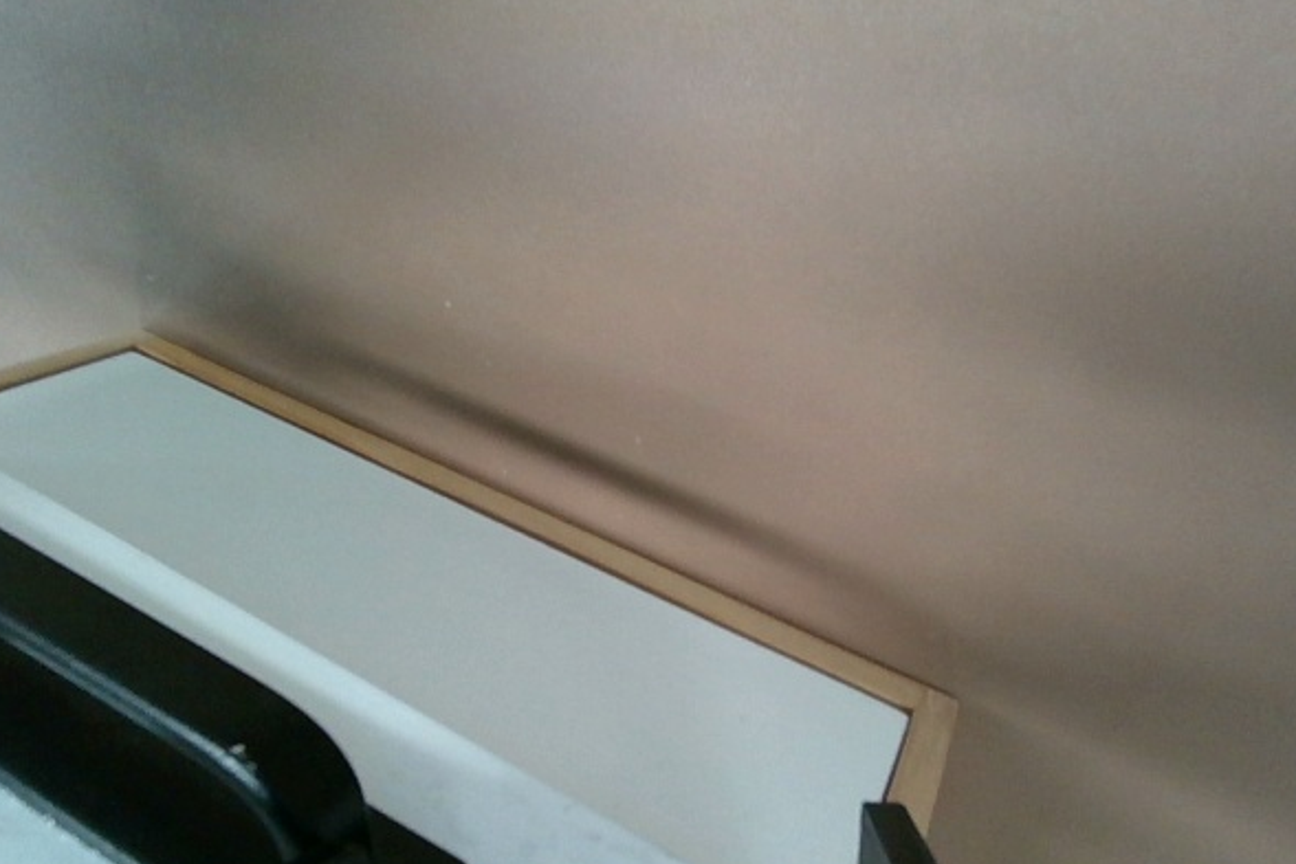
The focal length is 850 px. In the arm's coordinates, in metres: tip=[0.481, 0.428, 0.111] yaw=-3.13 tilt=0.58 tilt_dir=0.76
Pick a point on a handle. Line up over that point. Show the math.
Handle: pixel (163, 726)
Spot straight below the gripper: (796, 543)
Gap right in the picture ≈ -0.055 m
Gap up in the picture ≈ 0.040 m, ignoring height (the point only appears below the landing spot because of the viewpoint)
Picture right, in the arm's axes = (cos(yaw), sin(yaw)) = (cos(-3.13), sin(-3.13)) = (-1.000, -0.012)
Picture up, in the arm's axes = (-sin(yaw), cos(yaw)) = (0.012, -1.000)
Move = gap right × picture right + gap up × picture up = -0.055 × (-1.000, -0.012) + 0.040 × (0.012, -1.000) = (0.055, -0.039) m
Target = tip + move = (0.481, 0.428) + (0.055, -0.039) = (0.536, 0.389) m
Length of the move = √(0.055² + (-0.039)²) = 0.067 m
Lined up already (within 0.02 m)? 0.067 ≥ 0.02, so no
